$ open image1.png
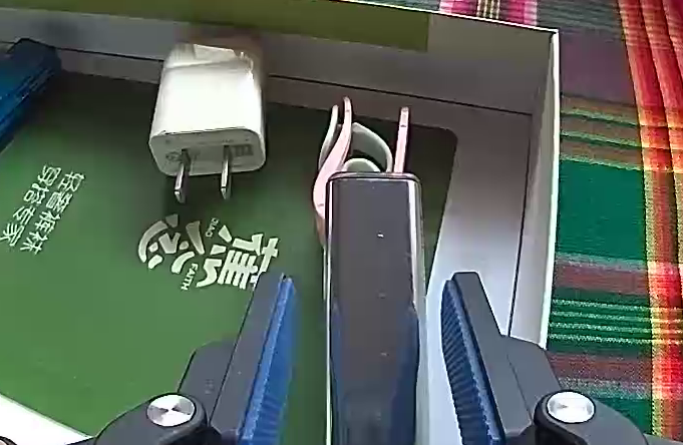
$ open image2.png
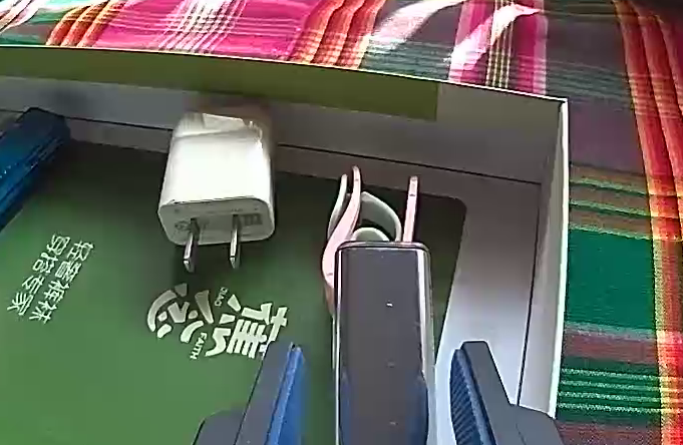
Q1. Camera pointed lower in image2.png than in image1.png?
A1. No.

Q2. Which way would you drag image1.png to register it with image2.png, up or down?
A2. Down.

